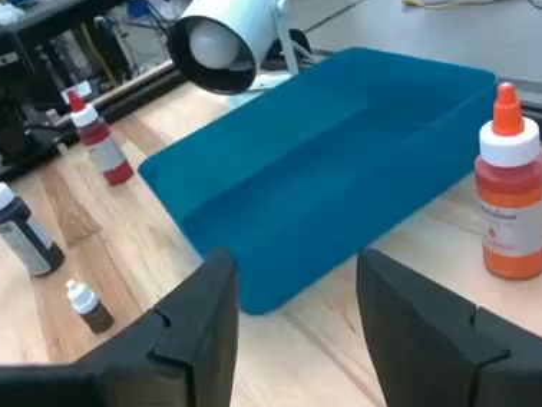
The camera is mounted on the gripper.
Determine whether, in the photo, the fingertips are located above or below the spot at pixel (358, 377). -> In the photo, the fingertips are above the spot at pixel (358, 377).
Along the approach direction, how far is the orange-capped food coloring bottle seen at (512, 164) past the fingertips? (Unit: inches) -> 4.9 in ahead.
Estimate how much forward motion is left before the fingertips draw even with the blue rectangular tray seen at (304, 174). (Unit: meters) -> Estimated 0.322 m.
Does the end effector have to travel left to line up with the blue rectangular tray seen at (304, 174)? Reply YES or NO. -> NO
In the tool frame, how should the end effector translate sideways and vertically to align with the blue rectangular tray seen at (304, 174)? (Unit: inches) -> Go 1.5 in to the right and 3.5 in down.
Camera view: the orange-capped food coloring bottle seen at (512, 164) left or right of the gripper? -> Right.
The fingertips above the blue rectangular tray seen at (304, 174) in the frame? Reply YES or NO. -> NO.
